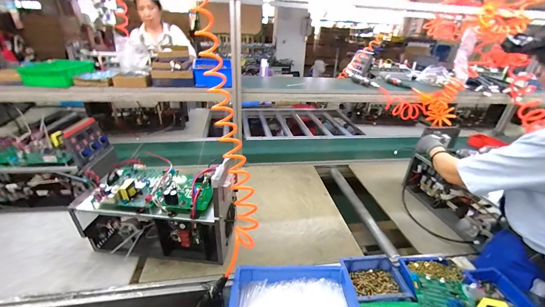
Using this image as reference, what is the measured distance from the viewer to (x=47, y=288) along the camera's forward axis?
642 mm

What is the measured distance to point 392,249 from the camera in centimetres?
88.2

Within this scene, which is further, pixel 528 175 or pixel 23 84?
pixel 23 84

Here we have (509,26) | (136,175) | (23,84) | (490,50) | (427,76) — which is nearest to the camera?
(136,175)

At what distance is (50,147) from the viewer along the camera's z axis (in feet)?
2.75

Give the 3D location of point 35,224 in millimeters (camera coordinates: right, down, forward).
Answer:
(-791, 238, 794)

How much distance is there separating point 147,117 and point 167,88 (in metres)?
0.69

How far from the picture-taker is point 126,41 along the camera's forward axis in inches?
41.45

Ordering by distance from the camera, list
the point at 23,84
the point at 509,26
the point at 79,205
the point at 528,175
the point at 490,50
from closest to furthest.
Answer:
the point at 528,175 < the point at 79,205 < the point at 23,84 < the point at 509,26 < the point at 490,50

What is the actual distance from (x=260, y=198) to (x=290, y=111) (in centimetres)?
135.7

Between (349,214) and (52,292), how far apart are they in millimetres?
1599

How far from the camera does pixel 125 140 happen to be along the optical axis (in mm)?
1353

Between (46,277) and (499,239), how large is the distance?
1301mm

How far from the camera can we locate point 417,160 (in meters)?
1.10

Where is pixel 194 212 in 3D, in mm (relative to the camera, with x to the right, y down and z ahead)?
(-216, 162, 658)

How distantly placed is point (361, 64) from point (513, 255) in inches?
58.67

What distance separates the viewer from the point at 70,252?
733 mm

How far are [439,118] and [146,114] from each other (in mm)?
1707

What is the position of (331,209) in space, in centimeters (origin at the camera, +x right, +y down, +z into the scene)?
(24.2, 23.1, 98.0)

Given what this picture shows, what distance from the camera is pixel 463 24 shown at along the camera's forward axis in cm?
141.4

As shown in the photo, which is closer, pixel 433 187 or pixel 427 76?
pixel 433 187

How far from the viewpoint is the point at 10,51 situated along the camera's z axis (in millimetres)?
1455
